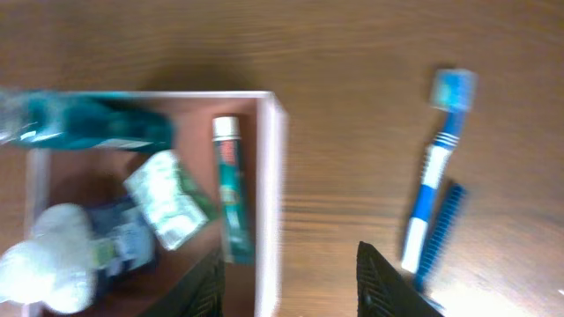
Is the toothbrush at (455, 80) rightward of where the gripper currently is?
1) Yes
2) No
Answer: 1
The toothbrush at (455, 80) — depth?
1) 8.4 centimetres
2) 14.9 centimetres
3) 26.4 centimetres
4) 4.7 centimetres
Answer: 3
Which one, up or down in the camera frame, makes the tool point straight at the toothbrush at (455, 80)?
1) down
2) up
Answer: 2
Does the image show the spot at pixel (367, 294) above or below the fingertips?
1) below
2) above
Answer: 1
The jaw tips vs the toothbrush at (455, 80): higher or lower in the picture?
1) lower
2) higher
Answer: 1
